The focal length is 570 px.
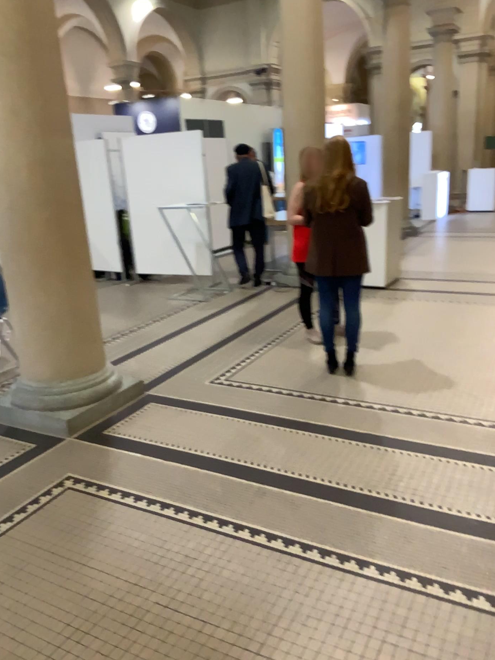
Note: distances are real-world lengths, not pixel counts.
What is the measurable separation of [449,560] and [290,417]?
1487 millimetres

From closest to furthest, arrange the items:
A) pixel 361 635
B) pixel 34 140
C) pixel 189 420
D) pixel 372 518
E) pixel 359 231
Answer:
pixel 361 635 < pixel 372 518 < pixel 34 140 < pixel 189 420 < pixel 359 231

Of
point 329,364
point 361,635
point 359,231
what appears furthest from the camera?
point 329,364

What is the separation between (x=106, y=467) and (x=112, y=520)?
1.63ft

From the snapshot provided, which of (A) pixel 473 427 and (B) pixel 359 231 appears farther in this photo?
(B) pixel 359 231

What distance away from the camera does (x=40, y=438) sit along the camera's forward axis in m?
3.45

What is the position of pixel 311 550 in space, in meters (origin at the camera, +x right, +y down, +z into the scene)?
(0.26, 0.90, 2.34)

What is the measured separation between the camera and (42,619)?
2.06m

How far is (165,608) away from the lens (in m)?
2.07

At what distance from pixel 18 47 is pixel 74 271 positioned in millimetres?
1250

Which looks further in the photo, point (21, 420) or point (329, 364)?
point (329, 364)

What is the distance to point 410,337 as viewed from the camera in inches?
190

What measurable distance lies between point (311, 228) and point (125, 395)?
5.67 ft

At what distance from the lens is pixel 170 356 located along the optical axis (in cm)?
474

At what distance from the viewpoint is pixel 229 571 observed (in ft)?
7.38

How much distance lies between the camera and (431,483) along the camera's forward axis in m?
2.75

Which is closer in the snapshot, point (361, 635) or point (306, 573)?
point (361, 635)

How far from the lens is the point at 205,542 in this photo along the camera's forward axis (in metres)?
2.43

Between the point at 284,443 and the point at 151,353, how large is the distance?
192 centimetres

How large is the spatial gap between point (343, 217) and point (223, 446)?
1.70m

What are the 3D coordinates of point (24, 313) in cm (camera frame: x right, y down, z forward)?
(-135, -10, 347)

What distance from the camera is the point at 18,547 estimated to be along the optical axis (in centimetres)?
247

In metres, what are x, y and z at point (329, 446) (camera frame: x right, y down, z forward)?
(0.46, 0.65, 3.17)
